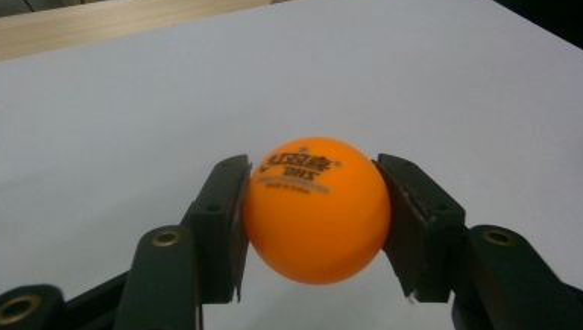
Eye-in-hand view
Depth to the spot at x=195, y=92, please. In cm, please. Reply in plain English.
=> The scene depth at the spot at x=195, y=92 is 25.0 centimetres.
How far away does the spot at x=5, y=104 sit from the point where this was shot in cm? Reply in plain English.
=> The distance from the camera to the spot at x=5, y=104 is 21.3 centimetres.
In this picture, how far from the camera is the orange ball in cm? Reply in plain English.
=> The camera is separated from the orange ball by 6.9 centimetres.
